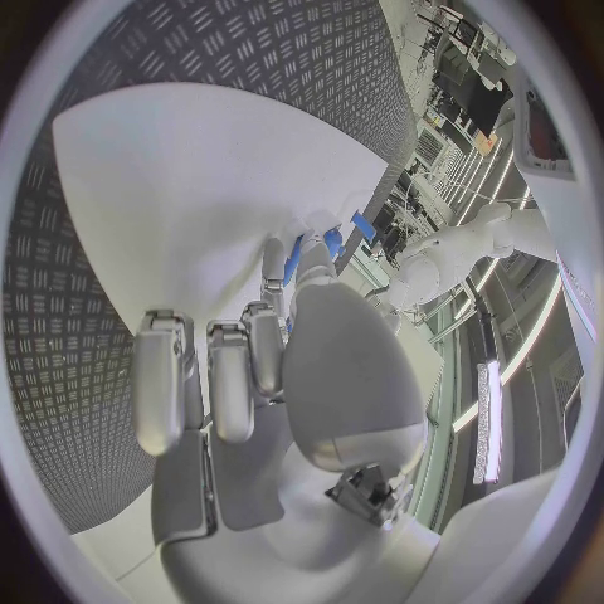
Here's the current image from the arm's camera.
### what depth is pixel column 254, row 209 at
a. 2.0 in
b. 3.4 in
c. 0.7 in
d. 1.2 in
b

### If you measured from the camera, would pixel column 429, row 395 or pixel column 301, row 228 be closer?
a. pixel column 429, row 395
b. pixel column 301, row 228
b

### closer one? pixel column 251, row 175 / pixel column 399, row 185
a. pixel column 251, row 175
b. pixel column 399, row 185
a

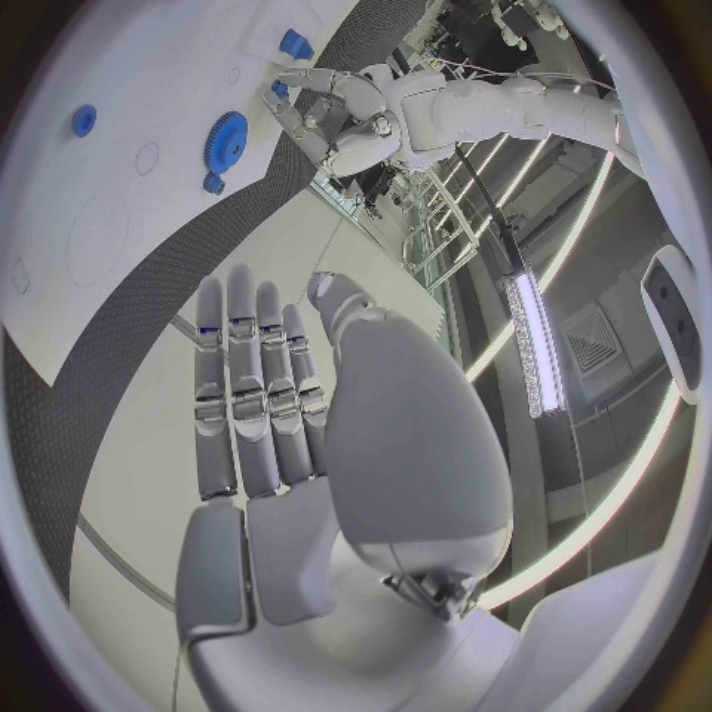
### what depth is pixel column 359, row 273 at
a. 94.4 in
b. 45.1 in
b

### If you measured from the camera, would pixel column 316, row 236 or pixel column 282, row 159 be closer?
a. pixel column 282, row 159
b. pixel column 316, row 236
a

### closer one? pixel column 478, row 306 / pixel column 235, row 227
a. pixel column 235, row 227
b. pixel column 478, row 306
a

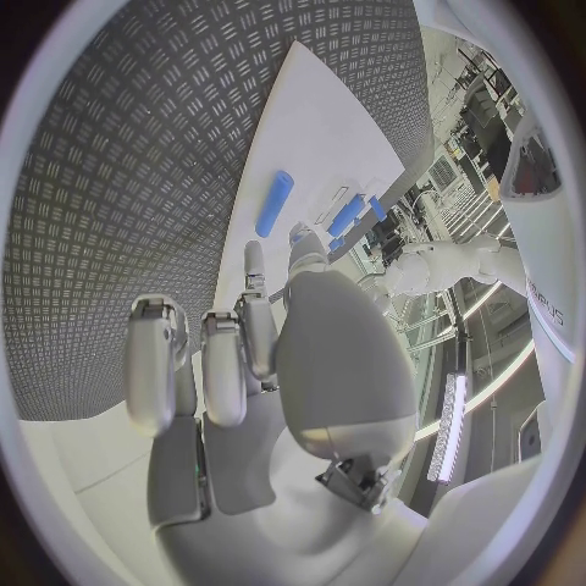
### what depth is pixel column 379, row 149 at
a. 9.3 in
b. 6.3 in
b

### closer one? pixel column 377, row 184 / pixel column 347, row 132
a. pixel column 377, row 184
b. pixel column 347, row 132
b

